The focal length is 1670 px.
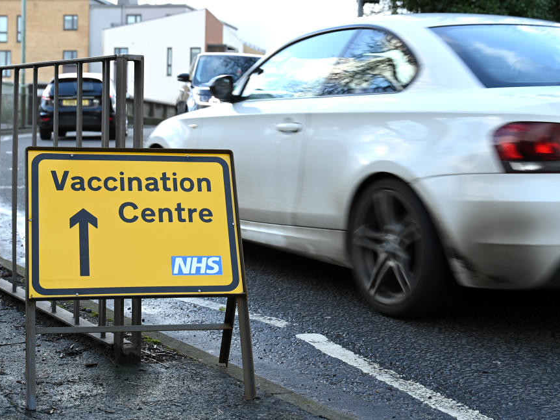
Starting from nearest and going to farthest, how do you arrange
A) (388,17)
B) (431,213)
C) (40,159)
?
(40,159)
(431,213)
(388,17)

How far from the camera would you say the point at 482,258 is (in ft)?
24.4

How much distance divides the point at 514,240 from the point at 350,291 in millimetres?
2673

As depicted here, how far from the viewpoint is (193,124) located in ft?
38.4

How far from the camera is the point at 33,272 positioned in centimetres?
594

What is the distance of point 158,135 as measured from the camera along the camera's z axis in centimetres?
1246

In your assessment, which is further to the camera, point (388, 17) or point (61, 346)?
point (388, 17)

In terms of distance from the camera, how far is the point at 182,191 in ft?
21.1

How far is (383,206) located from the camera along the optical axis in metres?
8.40

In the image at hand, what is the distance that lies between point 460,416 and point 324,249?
137 inches

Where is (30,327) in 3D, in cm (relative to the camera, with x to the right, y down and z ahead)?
(-88, 42, 591)

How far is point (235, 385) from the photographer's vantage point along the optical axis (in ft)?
20.9

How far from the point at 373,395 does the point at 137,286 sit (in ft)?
3.32

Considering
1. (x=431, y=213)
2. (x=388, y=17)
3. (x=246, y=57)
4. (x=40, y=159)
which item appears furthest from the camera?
(x=246, y=57)

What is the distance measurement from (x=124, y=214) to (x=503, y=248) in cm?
187

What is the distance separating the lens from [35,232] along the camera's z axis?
603 centimetres

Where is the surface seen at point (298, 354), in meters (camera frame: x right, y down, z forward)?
(0.08, 0.64, 7.42)

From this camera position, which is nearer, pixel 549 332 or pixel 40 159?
pixel 40 159

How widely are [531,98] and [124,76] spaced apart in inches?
79.7

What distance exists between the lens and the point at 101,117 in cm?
704

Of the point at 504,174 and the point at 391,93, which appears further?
the point at 391,93

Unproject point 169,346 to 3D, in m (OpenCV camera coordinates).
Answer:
(-0.48, 0.60, 7.29)

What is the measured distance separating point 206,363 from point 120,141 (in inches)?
39.9
